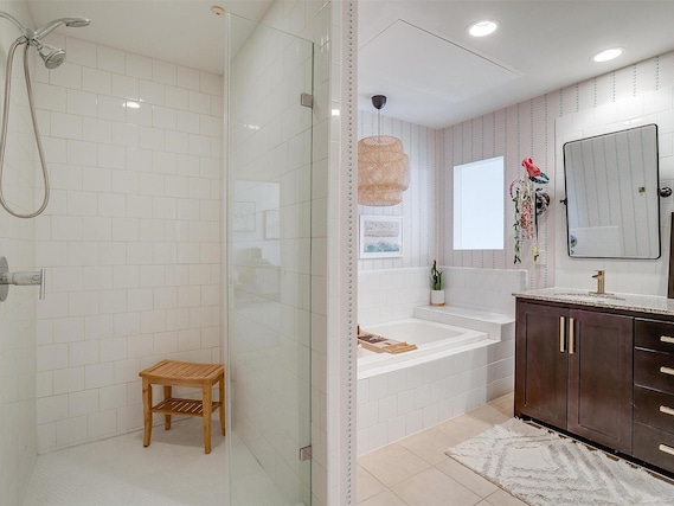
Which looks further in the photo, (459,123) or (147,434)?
(459,123)

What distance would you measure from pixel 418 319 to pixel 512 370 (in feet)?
3.17

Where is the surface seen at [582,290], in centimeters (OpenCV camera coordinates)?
(193, 30, 287)

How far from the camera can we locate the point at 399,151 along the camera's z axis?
3.02 metres

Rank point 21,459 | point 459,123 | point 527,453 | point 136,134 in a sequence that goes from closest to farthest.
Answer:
point 21,459 → point 527,453 → point 136,134 → point 459,123

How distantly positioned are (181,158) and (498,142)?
2806mm

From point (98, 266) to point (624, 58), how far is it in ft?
12.6

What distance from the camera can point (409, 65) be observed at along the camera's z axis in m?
2.65

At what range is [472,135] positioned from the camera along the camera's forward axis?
3.78m

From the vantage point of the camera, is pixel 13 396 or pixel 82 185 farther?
pixel 82 185

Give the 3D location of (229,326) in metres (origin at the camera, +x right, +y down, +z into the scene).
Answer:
(-0.49, 0.34, 1.73)

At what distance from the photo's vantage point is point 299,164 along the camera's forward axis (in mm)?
1617

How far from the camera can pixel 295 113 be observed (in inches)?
63.2

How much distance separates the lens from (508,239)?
3449 mm

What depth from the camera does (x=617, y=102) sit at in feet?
8.81

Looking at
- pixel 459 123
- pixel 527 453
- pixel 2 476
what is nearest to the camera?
pixel 2 476

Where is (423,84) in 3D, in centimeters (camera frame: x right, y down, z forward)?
(69, -133, 294)

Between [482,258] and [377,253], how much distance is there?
105 centimetres

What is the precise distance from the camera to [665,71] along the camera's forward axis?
2.45m

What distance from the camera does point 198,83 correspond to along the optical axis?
2.79 meters

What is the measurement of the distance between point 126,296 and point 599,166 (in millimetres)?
3503

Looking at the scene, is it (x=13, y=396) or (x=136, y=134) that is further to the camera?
(x=136, y=134)

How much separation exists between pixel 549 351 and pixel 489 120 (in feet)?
7.44
